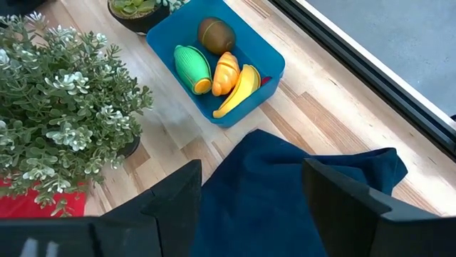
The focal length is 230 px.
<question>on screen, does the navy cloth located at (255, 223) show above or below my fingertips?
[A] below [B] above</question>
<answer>[A] below</answer>
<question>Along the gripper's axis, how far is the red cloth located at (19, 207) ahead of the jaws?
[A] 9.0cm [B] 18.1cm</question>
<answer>[B] 18.1cm</answer>
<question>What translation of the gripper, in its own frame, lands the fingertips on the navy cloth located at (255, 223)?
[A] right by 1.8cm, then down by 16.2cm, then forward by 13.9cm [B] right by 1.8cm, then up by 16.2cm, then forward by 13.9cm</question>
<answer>[A] right by 1.8cm, then down by 16.2cm, then forward by 13.9cm</answer>
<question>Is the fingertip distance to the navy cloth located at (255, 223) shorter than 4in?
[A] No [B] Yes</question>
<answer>[A] No</answer>
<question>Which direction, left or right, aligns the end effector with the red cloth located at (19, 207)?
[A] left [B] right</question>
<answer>[A] left</answer>
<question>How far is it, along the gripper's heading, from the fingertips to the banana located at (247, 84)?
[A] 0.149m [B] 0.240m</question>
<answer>[B] 0.240m</answer>
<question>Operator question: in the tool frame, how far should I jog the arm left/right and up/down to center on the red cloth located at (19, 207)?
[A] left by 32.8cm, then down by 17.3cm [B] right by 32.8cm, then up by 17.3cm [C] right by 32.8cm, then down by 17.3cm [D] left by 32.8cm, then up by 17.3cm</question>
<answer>[A] left by 32.8cm, then down by 17.3cm</answer>
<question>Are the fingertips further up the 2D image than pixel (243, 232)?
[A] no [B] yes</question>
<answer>[B] yes</answer>
